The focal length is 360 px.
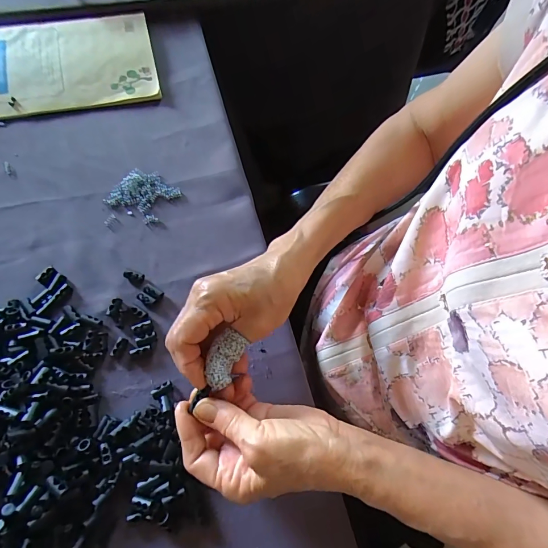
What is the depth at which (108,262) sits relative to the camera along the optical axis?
357 mm

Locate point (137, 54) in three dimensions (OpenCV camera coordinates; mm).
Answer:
(-168, -270, 450)

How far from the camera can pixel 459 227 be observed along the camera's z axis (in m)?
0.217

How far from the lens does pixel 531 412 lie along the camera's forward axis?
0.585 feet

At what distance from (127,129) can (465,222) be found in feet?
1.232

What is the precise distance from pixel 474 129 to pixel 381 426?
242 mm

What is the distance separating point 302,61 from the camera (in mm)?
594

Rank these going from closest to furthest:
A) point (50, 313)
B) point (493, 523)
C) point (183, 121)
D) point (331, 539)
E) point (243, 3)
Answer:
point (493, 523) < point (331, 539) < point (50, 313) < point (183, 121) < point (243, 3)

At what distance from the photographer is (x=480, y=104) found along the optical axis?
0.288 meters

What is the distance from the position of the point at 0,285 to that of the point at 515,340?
41.7 centimetres

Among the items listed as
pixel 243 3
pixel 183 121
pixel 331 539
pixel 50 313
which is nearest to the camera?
pixel 331 539

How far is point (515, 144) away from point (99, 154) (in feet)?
1.294

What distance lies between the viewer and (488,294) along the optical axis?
20.1 centimetres

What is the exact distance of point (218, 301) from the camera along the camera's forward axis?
0.244m

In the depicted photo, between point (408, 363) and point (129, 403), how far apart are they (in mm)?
234

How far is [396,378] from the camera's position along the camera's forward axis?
280 millimetres

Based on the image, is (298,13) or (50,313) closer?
(50,313)

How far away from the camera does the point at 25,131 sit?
1.357 ft

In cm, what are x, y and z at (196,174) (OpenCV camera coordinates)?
(-8.6, -11.0, 40.3)

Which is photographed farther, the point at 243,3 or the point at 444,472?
the point at 243,3

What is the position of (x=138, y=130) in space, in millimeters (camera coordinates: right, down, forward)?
(-156, -165, 419)

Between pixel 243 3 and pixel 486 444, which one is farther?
pixel 243 3

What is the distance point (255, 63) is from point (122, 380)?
1.638ft
